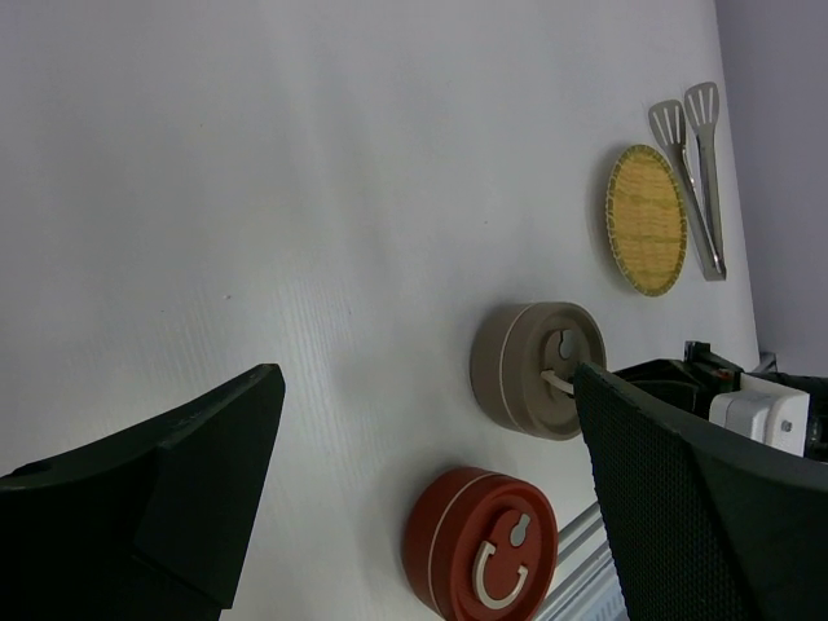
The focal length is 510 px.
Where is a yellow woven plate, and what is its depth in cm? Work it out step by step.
Location: (644, 207)
Edge pixels: (632, 147), (659, 294)
Size in pixels = sqrt((659 - 632)^2 + (294 - 147)^2) = 149 px
True size: about 17.6 cm
Depth = focal length * true size / size in pixels = 510 * 17.6 / 149 = 60.2 cm
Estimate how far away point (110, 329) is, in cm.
27.4
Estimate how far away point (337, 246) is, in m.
0.36
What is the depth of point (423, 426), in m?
0.40
